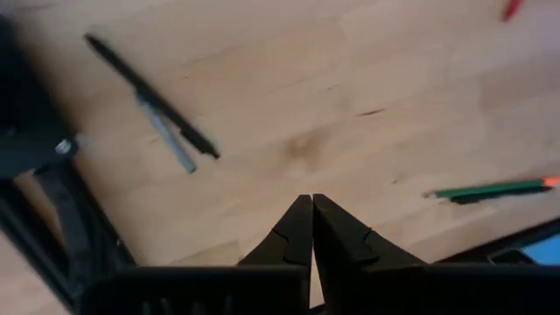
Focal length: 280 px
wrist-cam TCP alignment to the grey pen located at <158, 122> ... left by 12 centimetres and up by 0 centimetres
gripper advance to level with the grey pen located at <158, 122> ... 15 centimetres
